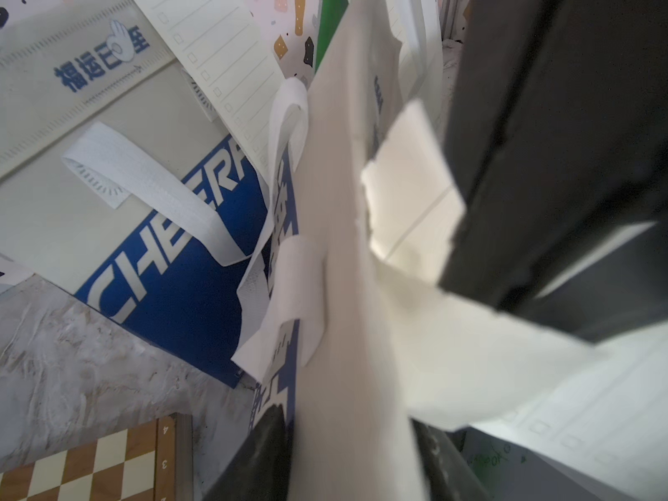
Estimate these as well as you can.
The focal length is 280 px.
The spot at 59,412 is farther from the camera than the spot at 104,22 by 149 millimeters.
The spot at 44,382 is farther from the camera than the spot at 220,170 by 110 millimeters.
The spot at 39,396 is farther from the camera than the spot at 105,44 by 159 millimeters.
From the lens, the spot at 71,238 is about 143 millimeters away.
